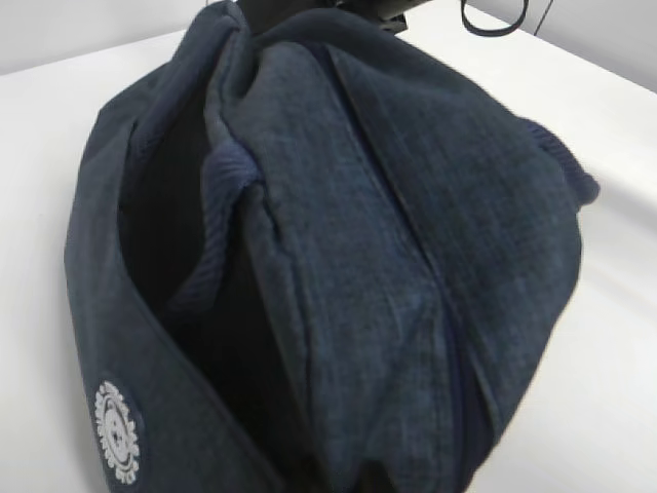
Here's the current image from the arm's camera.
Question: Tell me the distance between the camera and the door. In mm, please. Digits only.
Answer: no door in view

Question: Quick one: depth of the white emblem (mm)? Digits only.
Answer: 177

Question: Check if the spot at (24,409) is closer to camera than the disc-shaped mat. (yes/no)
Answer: not visible

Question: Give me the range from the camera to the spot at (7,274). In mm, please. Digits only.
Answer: 281

